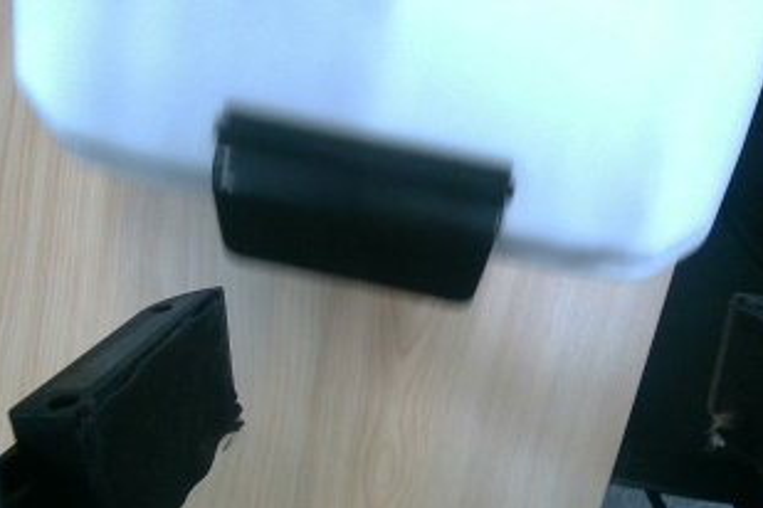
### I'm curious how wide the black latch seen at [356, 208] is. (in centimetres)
3.5 centimetres

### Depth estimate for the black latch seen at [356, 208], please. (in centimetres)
12.6 centimetres

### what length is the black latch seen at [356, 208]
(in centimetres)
6.8 centimetres

